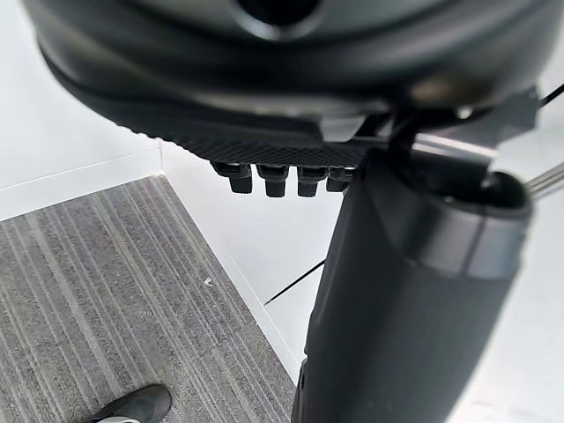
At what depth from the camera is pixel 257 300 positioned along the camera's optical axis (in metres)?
0.541

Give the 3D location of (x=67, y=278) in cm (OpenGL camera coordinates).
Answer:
(-44.0, -10.6, -51.3)

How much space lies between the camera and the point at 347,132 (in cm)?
5.4

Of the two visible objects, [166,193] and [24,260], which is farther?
[166,193]

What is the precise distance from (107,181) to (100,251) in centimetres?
15.9

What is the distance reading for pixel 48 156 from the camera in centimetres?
46.3

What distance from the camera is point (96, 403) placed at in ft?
1.511

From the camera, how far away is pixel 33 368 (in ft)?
1.458

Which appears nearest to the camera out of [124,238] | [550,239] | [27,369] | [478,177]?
[478,177]

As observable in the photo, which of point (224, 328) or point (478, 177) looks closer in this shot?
point (478, 177)

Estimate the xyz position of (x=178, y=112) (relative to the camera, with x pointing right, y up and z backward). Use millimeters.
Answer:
(-22, 22, -51)

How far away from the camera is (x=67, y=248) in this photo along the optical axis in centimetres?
53.2

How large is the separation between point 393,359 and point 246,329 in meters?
0.600

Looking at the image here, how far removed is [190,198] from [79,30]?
0.570 metres

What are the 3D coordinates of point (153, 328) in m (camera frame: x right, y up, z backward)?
(-0.282, -0.209, -0.533)

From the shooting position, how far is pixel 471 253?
4.0 centimetres

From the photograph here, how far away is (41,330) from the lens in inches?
18.49

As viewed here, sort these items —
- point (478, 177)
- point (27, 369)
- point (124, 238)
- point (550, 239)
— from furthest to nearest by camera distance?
point (124, 238) → point (27, 369) → point (550, 239) → point (478, 177)

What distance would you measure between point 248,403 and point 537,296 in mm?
563

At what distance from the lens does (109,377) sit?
0.480 meters

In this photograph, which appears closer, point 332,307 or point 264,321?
point 332,307

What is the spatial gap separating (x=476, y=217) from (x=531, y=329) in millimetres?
170

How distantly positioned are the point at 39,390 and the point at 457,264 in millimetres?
665
